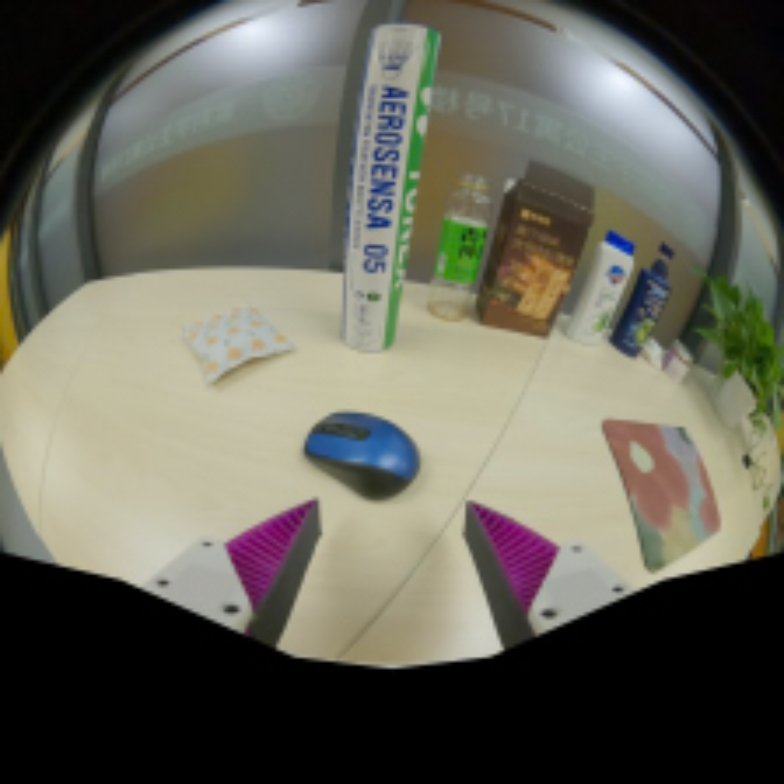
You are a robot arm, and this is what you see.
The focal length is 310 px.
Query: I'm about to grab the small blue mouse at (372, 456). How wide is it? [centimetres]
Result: around 5.3 cm
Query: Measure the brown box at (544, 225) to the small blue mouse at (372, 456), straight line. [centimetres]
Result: around 34.7 cm
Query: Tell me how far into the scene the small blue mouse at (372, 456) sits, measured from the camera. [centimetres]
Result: around 21.4 cm
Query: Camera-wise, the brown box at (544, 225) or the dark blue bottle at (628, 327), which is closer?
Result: the brown box
